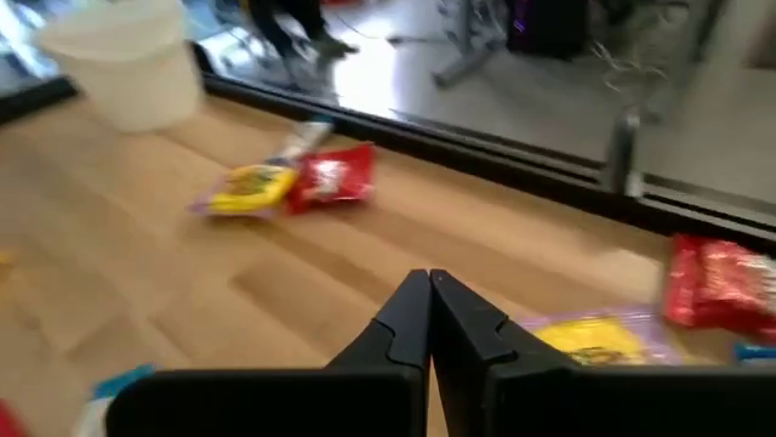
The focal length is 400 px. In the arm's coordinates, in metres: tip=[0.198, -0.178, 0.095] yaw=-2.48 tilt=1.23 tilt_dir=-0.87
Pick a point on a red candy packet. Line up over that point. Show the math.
Red candy packet: pixel (335, 171)
Going straight down, the gripper lands: below the image
Gap right in the image: about -0.075 m
Gap up in the image: about 0.210 m
Image right, in the arm's axes = (cos(yaw), sin(yaw)) = (cos(-2.48), sin(-2.48)) = (-0.789, -0.614)
Image up, in the arm's axes = (-sin(yaw), cos(yaw)) = (0.614, -0.789)
Move = gap right * image right + gap up * image up = -0.075 * (-0.789, -0.614) + 0.210 * (0.614, -0.789) = (0.188, -0.120) m
Goal = tip + move = (0.198, -0.178) + (0.188, -0.120) = (0.386, -0.298) m
Distance to move = sqrt(0.188^2 + (-0.120)^2) = 0.223 m
Lined up already (within 0.02 m)? 0.223 >= 0.02, so no
